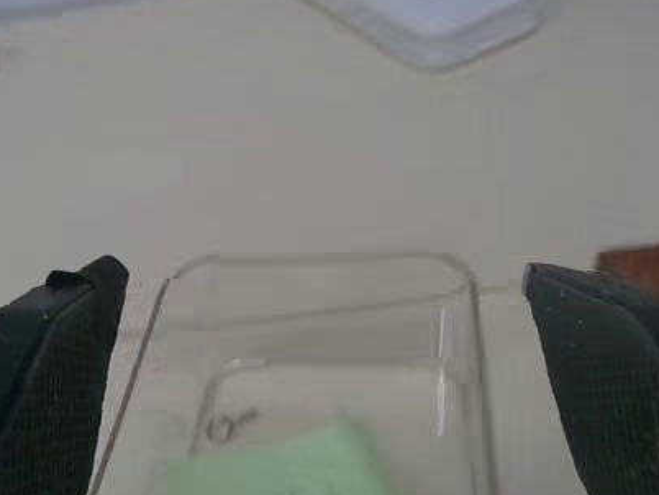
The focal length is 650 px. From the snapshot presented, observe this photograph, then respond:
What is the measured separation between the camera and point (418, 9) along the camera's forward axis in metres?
0.41

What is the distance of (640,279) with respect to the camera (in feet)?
0.81

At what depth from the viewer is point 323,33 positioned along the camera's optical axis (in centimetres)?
46.4

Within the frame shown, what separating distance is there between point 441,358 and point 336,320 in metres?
0.05

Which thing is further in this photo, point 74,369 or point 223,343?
point 223,343

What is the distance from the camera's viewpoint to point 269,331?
0.27 m

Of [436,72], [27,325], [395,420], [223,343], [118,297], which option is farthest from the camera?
[436,72]

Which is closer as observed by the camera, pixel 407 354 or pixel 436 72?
pixel 407 354

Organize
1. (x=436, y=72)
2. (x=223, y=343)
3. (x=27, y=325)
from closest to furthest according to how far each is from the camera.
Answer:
1. (x=27, y=325)
2. (x=223, y=343)
3. (x=436, y=72)

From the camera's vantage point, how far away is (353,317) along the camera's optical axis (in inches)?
10.54

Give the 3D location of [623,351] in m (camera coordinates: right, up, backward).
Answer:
(0.034, -0.012, -0.078)

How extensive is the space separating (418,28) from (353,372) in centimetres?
23.5

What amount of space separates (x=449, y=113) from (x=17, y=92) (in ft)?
1.11

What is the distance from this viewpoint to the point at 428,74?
0.40 metres

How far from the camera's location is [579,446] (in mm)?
89

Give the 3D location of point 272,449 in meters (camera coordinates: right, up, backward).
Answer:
(-0.019, -0.069, -0.219)

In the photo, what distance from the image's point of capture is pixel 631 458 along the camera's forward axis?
0.08 metres

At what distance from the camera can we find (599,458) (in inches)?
3.31

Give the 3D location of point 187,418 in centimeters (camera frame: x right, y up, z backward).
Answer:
(-5.4, -6.6, -24.3)
